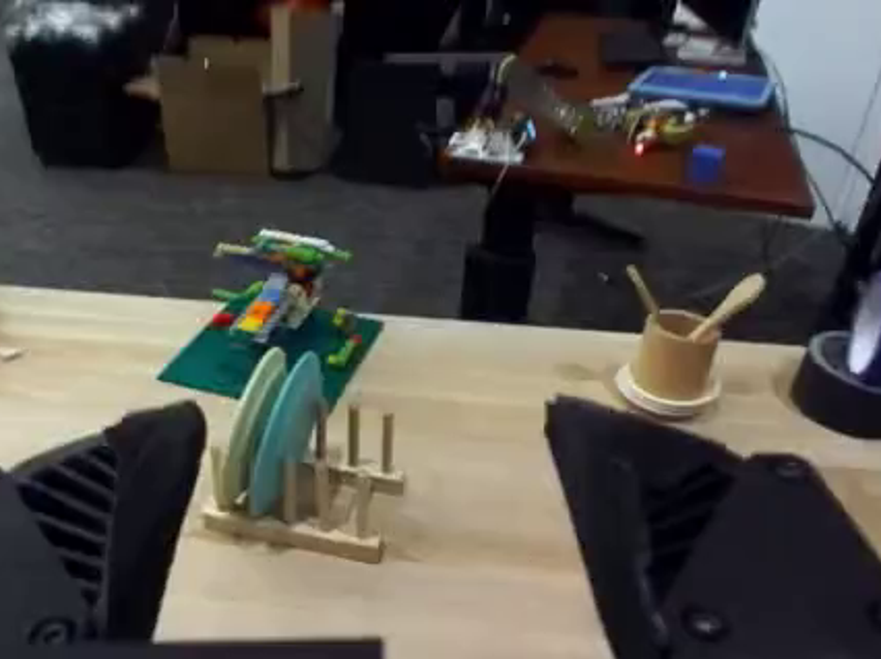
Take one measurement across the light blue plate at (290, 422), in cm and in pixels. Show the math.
Real size ≈ 11.3 cm
Edges: (257, 515), (315, 353)
Size in the image = √((315 - 257)² + (515 - 353)²) = 172 px
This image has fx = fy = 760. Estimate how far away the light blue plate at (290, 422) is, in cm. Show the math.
Distance = focal length · real size / size in the image = 760 · 11.3 / 172 = 49.9 cm
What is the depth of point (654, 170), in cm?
142.0
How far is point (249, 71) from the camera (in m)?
3.056
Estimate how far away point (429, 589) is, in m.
0.494
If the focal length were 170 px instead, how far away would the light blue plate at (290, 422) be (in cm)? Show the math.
Distance = focal length · real size / size in the image = 170 · 11.3 / 172 = 11.2 cm
